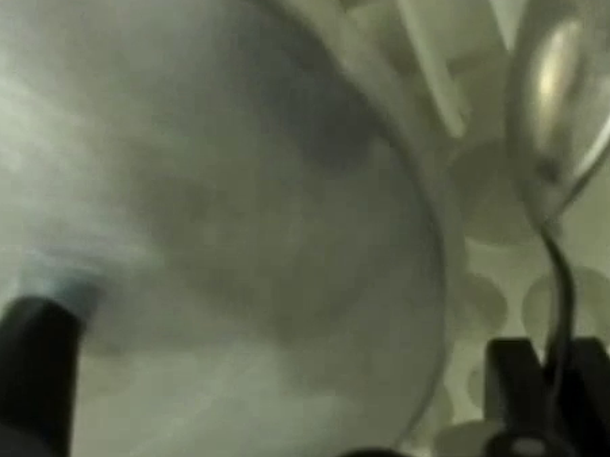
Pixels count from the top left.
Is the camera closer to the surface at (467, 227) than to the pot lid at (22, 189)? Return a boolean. False
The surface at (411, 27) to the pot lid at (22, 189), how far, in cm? 8 cm.
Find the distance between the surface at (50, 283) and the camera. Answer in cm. 19 cm.
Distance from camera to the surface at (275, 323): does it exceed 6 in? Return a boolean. True
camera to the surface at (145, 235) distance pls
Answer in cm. 18 cm.
